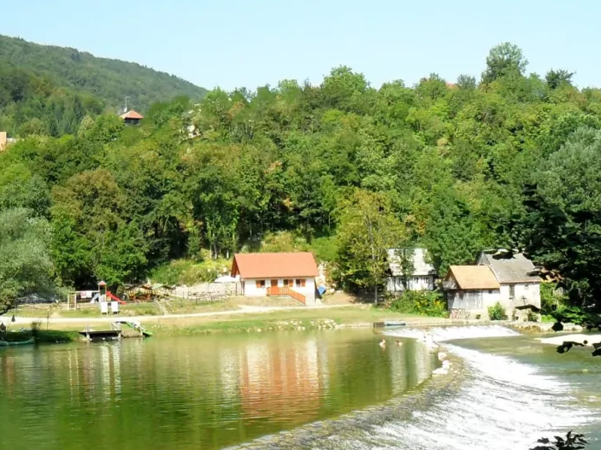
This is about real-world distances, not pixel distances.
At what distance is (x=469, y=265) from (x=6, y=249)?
1387 inches

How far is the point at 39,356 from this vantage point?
45.8 m

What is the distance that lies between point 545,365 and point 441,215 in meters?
41.0

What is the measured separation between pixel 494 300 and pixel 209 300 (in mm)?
22864

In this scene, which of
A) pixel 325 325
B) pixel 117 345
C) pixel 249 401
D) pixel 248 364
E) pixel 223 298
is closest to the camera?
pixel 249 401

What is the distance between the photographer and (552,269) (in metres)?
4.80

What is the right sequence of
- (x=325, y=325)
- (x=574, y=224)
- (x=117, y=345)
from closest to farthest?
(x=574, y=224), (x=117, y=345), (x=325, y=325)

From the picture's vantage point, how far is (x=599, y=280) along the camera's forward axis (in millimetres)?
4421

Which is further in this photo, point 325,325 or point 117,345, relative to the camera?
point 325,325

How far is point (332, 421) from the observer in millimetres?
20654

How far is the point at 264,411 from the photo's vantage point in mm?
25442

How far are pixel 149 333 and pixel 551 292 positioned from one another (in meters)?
55.9

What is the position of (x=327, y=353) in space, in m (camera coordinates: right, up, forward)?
(1.33, -6.23, 45.62)

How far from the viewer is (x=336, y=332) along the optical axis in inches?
2431

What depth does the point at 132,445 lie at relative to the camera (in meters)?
20.3

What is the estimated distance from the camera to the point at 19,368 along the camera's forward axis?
3975cm

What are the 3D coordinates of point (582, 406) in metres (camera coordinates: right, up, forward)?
(7.93, -5.11, 26.56)

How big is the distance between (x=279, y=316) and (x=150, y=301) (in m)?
13.3

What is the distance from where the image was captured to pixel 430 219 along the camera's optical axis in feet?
263

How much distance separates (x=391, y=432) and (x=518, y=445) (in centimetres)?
342

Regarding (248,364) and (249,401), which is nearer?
(249,401)

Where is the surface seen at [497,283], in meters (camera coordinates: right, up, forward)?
(14.36, -4.36, 69.56)

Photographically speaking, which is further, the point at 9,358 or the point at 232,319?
the point at 232,319
